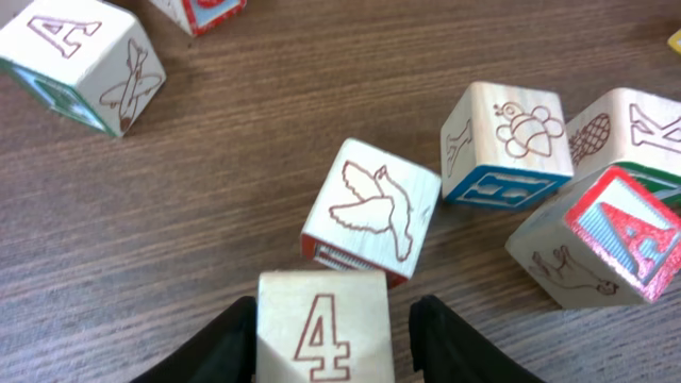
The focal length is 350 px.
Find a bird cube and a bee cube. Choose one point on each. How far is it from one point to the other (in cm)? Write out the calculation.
Bird cube: at (372, 214), depth ≈ 9.0 cm
Bee cube: at (511, 144), depth ≈ 10.2 cm
Offset across the image ≈ 4.7 cm
Depth offset = 10.2 - 9.0 = 1.2 cm
Total distance = √(offset across the image² + depth offset²) = √(4.7² + 1.2²) = 4.9 cm
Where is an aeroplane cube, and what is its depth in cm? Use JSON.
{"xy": [80, 57], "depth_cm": 9.9}
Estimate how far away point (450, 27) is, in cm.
16.3
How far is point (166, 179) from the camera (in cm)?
11.9
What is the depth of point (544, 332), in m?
0.111
